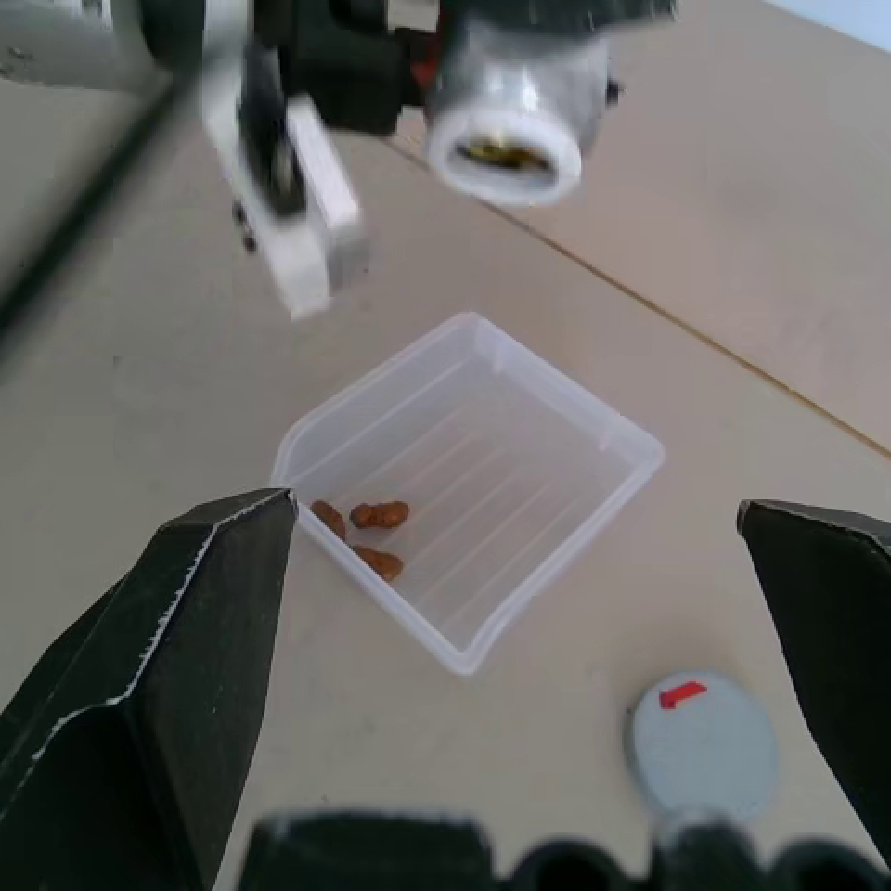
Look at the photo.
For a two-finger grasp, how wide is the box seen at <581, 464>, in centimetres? 10.5 cm wide.
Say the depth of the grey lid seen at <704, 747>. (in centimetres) 23.6 cm or so.
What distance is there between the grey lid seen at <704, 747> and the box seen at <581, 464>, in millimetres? That's roughly 118 mm.
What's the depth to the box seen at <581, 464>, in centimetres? Its depth is about 30.7 cm.
